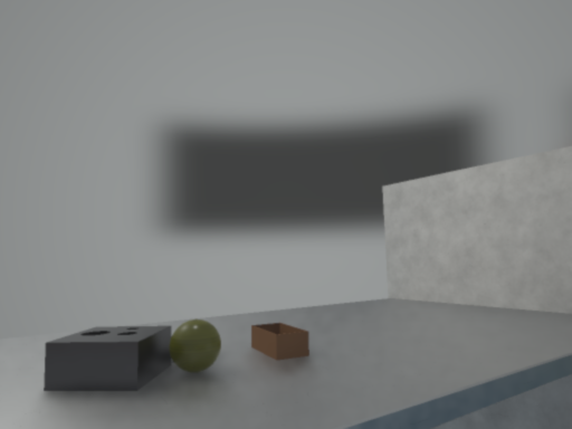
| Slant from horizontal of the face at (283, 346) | 90 degrees |
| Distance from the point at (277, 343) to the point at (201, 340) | 123 mm |
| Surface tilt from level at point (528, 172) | 90 degrees |
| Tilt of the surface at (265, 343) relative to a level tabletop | 90 degrees |
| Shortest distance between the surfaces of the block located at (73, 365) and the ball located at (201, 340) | 11 mm |
